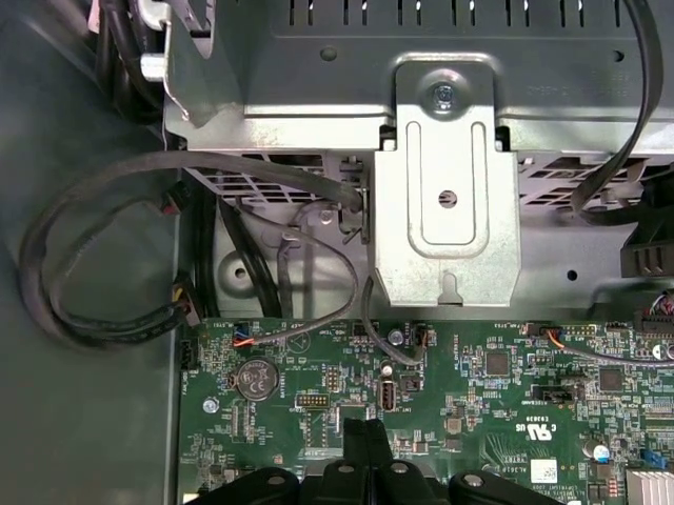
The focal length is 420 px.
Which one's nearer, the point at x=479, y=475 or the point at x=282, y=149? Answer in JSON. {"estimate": "point at x=479, y=475"}
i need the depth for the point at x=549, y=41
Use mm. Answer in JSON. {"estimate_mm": 142}
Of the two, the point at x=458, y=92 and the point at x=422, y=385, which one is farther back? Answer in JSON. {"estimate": "point at x=422, y=385"}
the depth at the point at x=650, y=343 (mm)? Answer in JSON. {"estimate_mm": 212}
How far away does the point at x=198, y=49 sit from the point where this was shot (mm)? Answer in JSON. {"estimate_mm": 98}
